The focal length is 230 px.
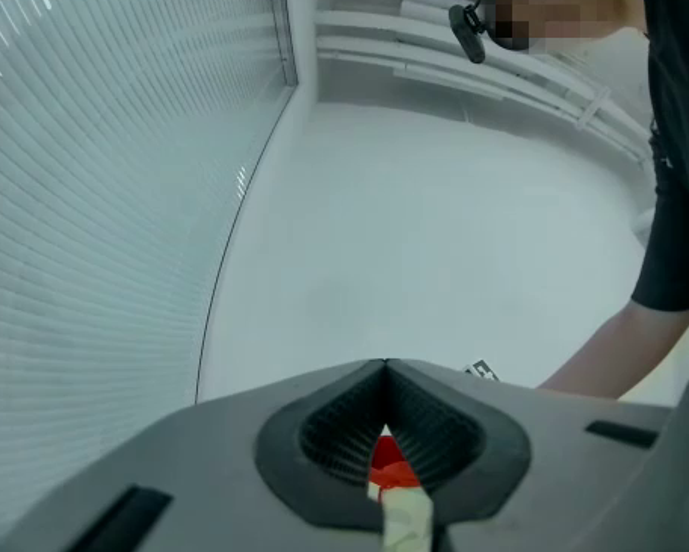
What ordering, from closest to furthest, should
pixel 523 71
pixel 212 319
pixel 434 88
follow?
1. pixel 212 319
2. pixel 523 71
3. pixel 434 88

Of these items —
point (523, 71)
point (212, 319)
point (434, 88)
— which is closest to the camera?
point (212, 319)

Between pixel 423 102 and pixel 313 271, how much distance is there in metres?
1.485

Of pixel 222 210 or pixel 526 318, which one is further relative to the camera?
pixel 526 318

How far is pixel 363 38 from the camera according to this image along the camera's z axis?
94.5 centimetres

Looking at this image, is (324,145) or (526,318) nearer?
(526,318)

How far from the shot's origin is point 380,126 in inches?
49.73

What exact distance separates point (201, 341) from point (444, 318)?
93.2 cm

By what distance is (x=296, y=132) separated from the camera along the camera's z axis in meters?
1.143

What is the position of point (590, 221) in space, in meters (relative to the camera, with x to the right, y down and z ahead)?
(1.721, -0.326, 1.033)

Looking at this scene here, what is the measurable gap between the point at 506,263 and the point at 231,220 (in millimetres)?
1267

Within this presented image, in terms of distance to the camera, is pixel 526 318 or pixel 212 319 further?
pixel 526 318

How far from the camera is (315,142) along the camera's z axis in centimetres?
123.8

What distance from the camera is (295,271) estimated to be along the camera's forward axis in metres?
1.036

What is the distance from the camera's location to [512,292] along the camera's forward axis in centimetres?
96.0

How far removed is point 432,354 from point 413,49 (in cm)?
169.6

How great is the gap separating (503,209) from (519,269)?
0.371 metres

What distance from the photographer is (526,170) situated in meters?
1.146

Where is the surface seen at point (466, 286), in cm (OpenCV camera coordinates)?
(56.8, 6.2, 98.4)

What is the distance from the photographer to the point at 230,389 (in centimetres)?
81.6

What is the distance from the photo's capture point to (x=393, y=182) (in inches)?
44.98

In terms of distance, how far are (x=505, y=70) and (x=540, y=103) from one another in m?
0.375

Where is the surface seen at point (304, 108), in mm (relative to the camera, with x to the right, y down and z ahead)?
(-274, -1002, 1163)
